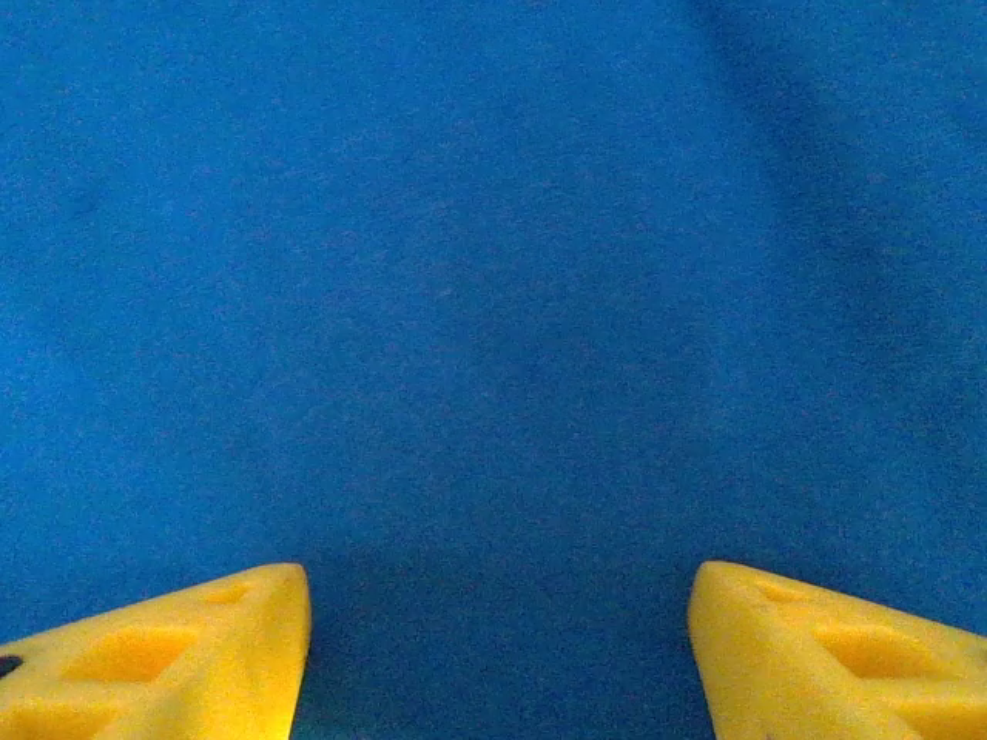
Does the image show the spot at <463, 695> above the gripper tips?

No

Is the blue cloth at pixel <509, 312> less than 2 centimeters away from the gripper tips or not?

No

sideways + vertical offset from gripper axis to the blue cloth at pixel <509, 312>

Right 0.1 centimeters, up 4.0 centimeters

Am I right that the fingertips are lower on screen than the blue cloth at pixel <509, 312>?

Yes

